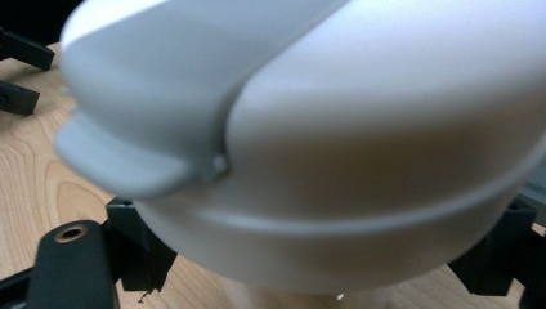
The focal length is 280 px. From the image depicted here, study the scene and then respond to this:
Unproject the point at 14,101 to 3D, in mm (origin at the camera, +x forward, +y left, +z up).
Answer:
(227, 210, 43)

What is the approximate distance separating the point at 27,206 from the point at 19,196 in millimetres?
14

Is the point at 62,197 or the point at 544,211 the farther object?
the point at 62,197

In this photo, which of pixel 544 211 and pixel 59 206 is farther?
pixel 59 206

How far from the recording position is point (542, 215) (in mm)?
131

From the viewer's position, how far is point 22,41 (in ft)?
0.94

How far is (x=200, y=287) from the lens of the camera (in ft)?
0.41

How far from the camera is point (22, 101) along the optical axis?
0.753 feet

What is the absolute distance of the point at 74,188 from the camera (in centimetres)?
17.7

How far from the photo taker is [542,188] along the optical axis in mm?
132

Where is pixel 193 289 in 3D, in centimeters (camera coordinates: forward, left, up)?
(12.6, 3.6, -6.1)

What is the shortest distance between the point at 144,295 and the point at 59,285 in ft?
0.26

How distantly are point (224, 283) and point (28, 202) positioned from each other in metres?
0.14

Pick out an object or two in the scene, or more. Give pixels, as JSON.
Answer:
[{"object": "white lidded container", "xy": [309, 135]}]

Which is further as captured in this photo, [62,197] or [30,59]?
[30,59]

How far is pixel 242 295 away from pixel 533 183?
146mm

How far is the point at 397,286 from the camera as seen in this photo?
11.9 cm

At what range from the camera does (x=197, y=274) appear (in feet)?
0.43
